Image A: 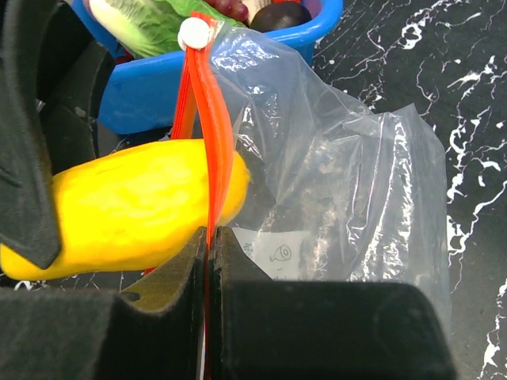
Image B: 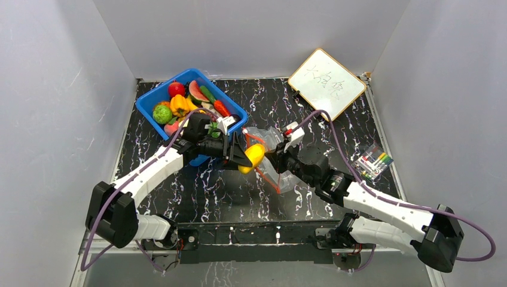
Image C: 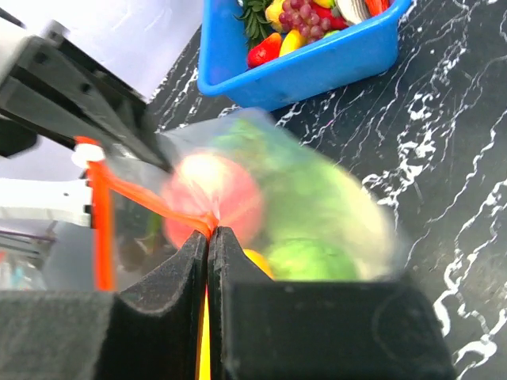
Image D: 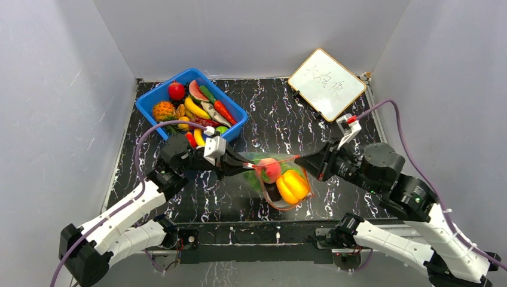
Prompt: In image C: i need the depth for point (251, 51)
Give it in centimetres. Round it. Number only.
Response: 61

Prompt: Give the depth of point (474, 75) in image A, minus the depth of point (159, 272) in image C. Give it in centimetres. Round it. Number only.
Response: 30

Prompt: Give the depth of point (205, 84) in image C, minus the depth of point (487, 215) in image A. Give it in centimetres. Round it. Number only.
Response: 21

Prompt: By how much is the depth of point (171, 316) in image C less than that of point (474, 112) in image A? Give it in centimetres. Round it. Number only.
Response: 31

